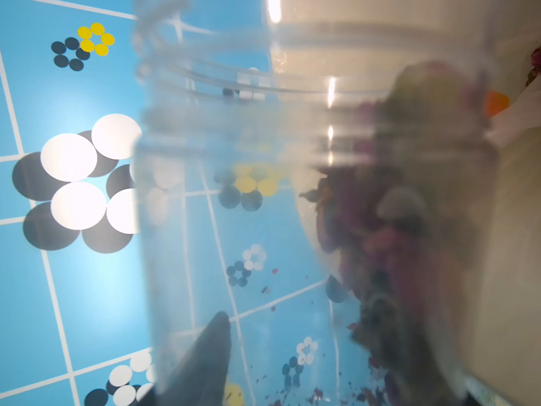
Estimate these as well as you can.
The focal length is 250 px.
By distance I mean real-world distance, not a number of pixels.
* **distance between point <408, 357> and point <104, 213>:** 15.1 in
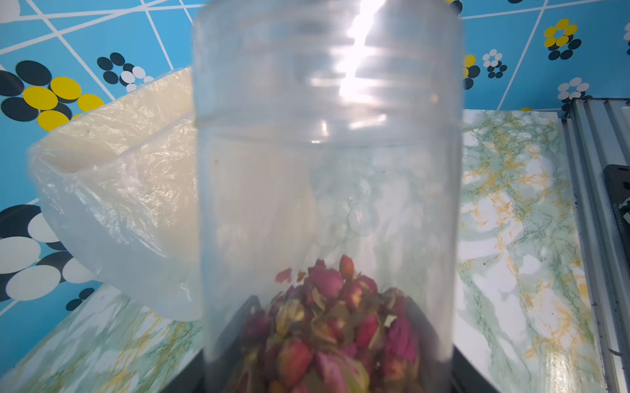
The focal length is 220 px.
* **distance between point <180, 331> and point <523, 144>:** 26.6 in
